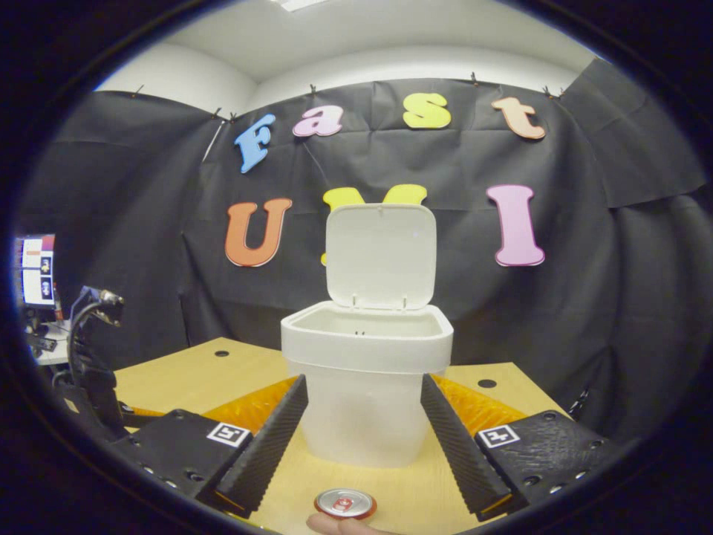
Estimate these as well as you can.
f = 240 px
<question>In this picture, how far from the camera is the bin at <366, 386> in mm?</question>
<answer>224 mm</answer>
<question>What's the distance between the bin at <366, 386> and the point at <414, 275> in mm?</question>
<answer>221 mm</answer>
<question>Find the distance between the point at <238, 361> and the camera. (in mm)</question>
<answer>669 mm</answer>
